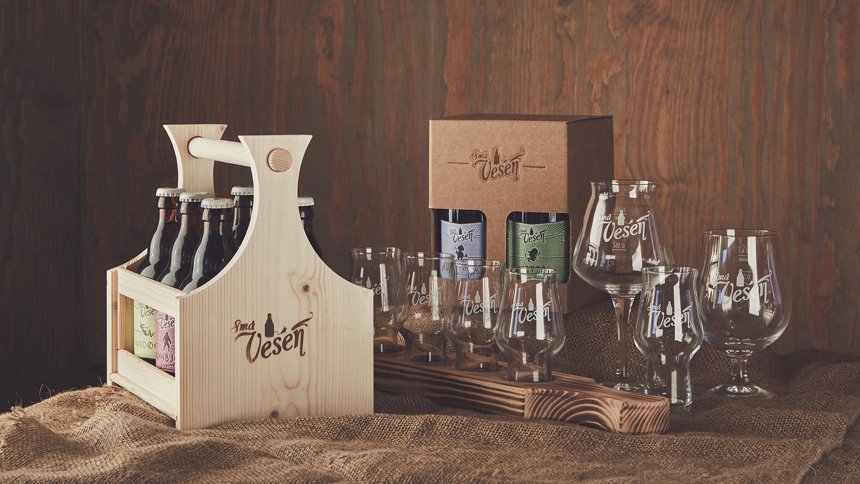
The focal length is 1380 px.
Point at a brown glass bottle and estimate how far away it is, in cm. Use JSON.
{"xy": [156, 268], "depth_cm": 136.4}
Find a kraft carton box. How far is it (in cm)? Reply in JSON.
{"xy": [522, 176], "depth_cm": 147.0}
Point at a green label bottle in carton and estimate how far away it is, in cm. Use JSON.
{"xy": [539, 241], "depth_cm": 146.2}
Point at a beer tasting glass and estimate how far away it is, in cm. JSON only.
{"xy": [620, 252], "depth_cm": 135.6}
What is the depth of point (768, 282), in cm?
131.9
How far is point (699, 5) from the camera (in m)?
1.876
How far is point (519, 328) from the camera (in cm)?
126.7
